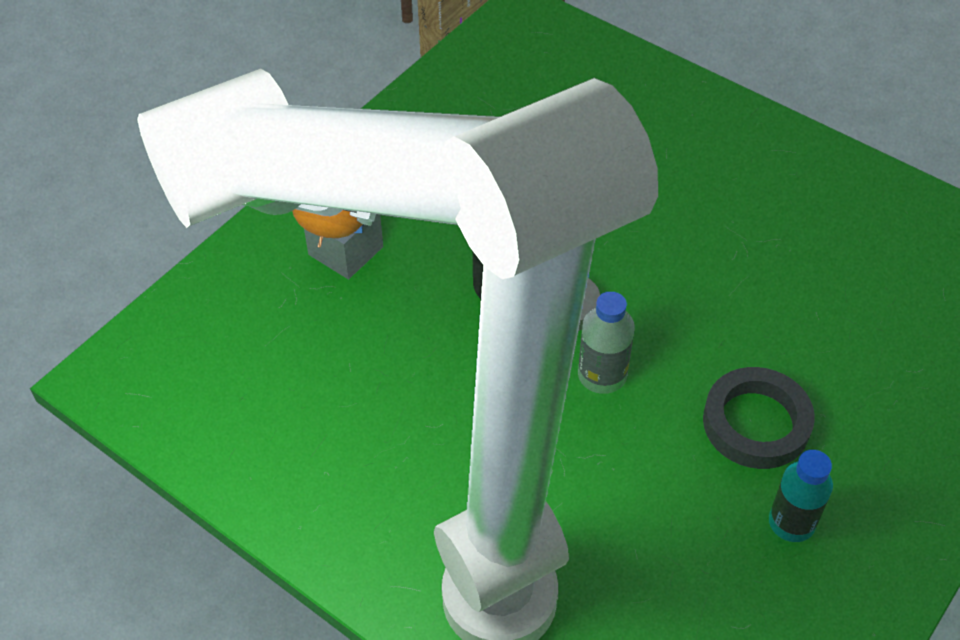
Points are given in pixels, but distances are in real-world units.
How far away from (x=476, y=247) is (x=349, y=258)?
732 millimetres

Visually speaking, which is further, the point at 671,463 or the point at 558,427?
the point at 671,463

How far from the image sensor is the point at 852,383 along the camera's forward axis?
1369mm

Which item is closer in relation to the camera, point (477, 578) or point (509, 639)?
point (477, 578)

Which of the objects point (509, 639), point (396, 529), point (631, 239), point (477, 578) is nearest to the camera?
point (477, 578)

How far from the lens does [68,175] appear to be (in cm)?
284.6

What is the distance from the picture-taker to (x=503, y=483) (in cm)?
95.5

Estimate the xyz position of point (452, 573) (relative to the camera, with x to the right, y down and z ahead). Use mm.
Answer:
(-25, 227, 1138)

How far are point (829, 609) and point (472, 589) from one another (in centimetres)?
36.2

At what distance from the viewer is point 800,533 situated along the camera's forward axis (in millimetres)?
1239

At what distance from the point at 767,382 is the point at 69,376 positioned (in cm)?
75.1

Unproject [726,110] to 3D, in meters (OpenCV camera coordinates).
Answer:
(0.316, -0.269, 1.628)

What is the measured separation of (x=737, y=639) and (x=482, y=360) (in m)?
0.504

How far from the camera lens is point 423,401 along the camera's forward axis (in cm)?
135.7

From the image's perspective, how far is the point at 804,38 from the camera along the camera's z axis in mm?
3122

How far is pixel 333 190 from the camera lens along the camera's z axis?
78.1 centimetres

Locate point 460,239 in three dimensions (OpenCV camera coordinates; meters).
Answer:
(-0.023, -0.095, 1.496)

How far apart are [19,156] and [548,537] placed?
217.3 centimetres

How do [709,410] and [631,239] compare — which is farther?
[631,239]

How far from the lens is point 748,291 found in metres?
1.447

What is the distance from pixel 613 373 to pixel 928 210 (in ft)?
1.569

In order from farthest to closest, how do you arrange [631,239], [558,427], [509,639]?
1. [631,239]
2. [509,639]
3. [558,427]

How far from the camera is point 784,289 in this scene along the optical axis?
1.449m
